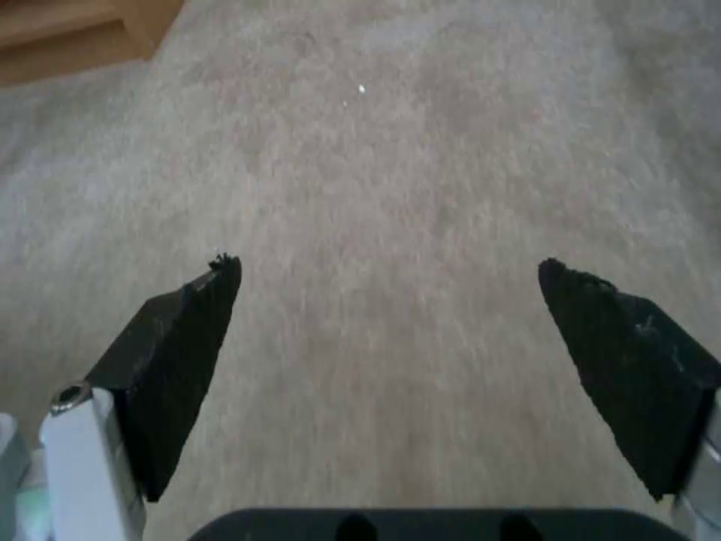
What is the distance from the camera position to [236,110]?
0.485 metres

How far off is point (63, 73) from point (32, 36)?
0.054m

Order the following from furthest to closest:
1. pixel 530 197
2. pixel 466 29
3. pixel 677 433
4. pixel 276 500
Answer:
pixel 466 29, pixel 530 197, pixel 276 500, pixel 677 433

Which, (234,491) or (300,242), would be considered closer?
(234,491)

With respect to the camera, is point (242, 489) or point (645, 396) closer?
point (645, 396)

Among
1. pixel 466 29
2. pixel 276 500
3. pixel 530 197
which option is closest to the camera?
pixel 276 500

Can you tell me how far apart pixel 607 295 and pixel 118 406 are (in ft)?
0.370

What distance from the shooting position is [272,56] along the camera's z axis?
53.3cm

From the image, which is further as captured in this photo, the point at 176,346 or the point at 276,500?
the point at 276,500

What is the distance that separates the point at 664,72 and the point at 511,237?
0.223 meters

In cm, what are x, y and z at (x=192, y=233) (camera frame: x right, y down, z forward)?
(-18.4, -3.2, 39.1)

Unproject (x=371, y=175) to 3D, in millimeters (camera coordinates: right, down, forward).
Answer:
(9, -75, 376)

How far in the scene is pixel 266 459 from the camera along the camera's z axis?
262 mm

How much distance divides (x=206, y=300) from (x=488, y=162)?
312 millimetres

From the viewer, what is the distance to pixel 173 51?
0.608 m

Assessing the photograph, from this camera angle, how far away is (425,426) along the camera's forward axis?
0.251 meters

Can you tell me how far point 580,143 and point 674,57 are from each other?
5.25 inches

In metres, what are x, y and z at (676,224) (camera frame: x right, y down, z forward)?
(0.245, -0.029, 0.283)

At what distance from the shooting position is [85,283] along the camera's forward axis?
38.7 centimetres

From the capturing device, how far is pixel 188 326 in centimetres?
9.2

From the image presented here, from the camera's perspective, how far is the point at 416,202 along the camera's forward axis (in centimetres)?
34.8

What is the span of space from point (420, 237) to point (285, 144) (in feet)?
0.651

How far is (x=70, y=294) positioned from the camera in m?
0.384
